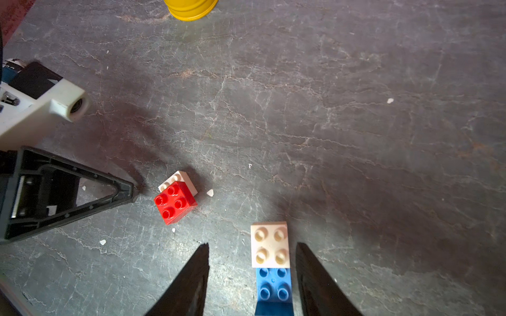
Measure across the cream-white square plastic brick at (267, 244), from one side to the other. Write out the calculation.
Physical size ≈ 3.1 cm
Opposite edges: (251, 245), (288, 244)
Apparent size = √((288 - 251)² + (245 - 244)²) = 37 px
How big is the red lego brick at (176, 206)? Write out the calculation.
Physical size ≈ 3.4 cm
Opposite edges: (166, 188), (183, 216)
Apparent size = √((183 - 166)² + (216 - 188)²) = 33 px
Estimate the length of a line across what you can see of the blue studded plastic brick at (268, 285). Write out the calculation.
Physical size ≈ 3.1 cm
Opposite edges: (256, 285), (291, 285)
Apparent size = 291 - 256 = 35 px
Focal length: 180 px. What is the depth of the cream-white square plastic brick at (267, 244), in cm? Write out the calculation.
Distance from the camera = focal length × physical size / apparent size = 180 × 3.1 / 37 = 15.1 cm
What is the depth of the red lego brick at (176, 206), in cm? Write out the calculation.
Distance from the camera = focal length × physical size / apparent size = 180 × 3.4 / 33 = 18.5 cm
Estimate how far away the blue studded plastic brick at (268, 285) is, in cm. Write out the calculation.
Distance from the camera = focal length × physical size / apparent size = 180 × 3.1 / 35 = 15.9 cm
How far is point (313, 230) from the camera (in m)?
0.199
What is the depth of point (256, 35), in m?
0.258
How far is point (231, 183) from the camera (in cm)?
22.4
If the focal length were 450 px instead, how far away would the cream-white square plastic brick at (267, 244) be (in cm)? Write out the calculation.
Distance from the camera = focal length × physical size / apparent size = 450 × 3.1 / 37 = 37.7 cm
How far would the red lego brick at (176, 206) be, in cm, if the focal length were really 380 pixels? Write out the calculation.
Distance from the camera = focal length × physical size / apparent size = 380 × 3.4 / 33 = 39.2 cm
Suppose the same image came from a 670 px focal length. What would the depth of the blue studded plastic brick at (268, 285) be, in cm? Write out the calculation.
Distance from the camera = focal length × physical size / apparent size = 670 × 3.1 / 35 = 59.3 cm
